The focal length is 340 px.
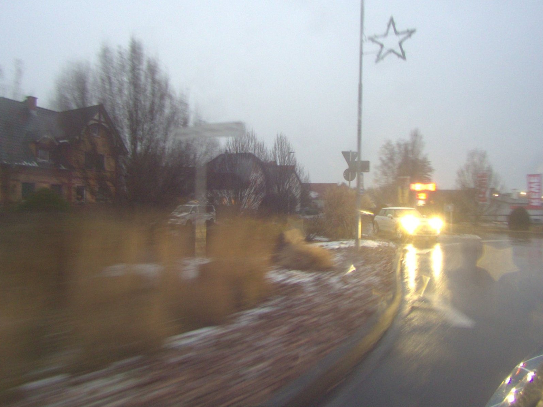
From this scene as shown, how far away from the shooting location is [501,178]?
25114mm

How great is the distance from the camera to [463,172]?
89.3 ft

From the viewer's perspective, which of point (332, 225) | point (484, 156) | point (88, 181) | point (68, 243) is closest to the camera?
point (68, 243)

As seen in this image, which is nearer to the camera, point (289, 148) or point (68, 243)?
point (68, 243)

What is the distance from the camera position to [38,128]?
31.7 ft

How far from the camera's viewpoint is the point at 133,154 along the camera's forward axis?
11417 millimetres

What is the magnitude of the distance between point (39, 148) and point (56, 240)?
20.7 ft

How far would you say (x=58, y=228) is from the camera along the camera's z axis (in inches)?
217

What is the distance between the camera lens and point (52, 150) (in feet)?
31.0

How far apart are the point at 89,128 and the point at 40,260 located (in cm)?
639

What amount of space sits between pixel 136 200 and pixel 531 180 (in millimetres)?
49351

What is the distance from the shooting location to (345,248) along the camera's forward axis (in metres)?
10.1

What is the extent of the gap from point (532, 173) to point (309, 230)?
44487 mm

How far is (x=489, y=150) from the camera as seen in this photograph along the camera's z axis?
26331 mm

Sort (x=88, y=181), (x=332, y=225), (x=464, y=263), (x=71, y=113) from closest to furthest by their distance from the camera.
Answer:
1. (x=464, y=263)
2. (x=71, y=113)
3. (x=88, y=181)
4. (x=332, y=225)

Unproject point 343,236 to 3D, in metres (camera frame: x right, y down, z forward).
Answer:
(2.86, 1.26, 13.51)

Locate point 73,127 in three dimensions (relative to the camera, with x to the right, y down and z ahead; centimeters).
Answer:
(-651, -240, 1077)

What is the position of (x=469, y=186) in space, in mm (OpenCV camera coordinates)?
(15087, -1241, 26327)

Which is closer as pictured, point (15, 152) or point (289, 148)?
point (15, 152)

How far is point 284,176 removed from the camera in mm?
25815

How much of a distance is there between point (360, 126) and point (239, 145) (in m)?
13.7

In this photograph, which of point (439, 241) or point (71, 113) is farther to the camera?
point (439, 241)

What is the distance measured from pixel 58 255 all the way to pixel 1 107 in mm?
8669
